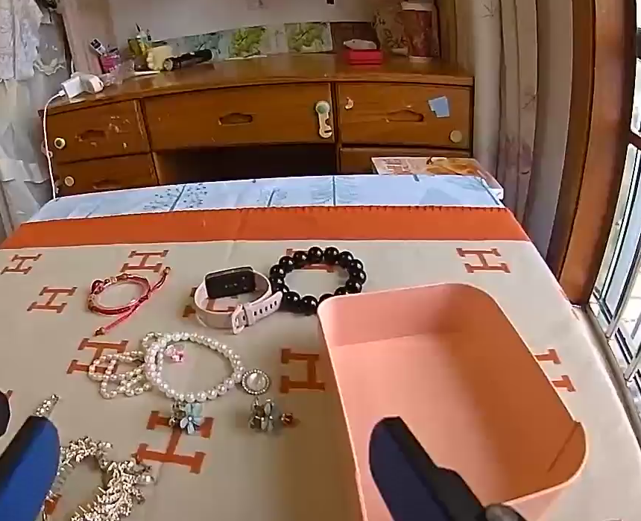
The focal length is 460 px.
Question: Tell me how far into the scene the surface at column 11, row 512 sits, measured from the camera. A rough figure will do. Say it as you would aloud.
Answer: sixty-four millimetres

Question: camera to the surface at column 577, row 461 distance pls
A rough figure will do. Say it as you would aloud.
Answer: one hundred ninety-seven millimetres

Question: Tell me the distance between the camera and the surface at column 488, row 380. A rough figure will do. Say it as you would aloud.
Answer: two hundred ninety-nine millimetres

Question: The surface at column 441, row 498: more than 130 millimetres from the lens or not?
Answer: no

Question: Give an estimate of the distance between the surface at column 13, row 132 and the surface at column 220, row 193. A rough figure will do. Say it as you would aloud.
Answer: nine hundred eighty-two millimetres

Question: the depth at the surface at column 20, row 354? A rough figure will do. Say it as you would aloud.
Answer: three hundred thirty millimetres

